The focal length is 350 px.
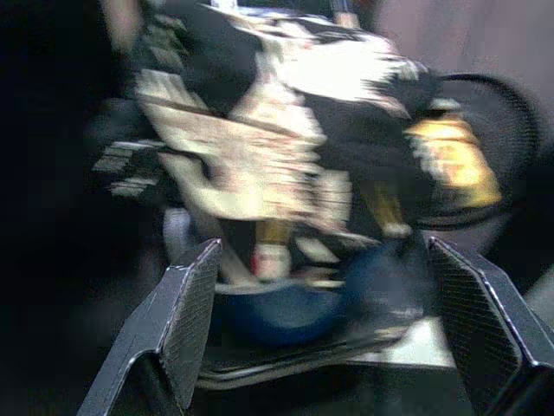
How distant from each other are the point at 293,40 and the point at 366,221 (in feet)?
0.552

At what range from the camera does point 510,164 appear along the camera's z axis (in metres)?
0.704

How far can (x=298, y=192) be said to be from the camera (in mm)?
231

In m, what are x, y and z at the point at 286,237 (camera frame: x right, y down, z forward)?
(0.004, 0.020, 0.232)

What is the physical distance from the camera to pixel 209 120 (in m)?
0.229

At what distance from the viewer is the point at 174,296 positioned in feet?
0.257

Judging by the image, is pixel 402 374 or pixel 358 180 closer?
pixel 358 180

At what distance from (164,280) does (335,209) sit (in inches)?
6.68

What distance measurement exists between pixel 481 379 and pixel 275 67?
23.3 cm

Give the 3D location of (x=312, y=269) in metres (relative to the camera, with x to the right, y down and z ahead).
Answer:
(0.022, 0.043, 0.244)

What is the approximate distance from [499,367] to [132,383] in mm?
71

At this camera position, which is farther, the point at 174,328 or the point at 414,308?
the point at 414,308

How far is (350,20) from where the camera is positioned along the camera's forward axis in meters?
0.518

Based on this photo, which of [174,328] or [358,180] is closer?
[174,328]

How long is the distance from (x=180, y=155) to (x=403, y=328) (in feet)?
1.471

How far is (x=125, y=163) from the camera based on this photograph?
0.284 metres

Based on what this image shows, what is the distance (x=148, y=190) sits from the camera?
11.25 inches

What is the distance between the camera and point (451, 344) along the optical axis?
0.094 metres

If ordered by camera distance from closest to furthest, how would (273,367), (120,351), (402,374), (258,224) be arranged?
(120,351) → (258,224) → (273,367) → (402,374)

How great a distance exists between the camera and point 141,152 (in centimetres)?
28.0

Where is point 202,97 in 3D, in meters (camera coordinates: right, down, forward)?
(-0.051, -0.071, 0.229)

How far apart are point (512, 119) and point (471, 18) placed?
0.487 meters

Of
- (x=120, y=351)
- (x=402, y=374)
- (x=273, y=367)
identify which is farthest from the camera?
(x=402, y=374)
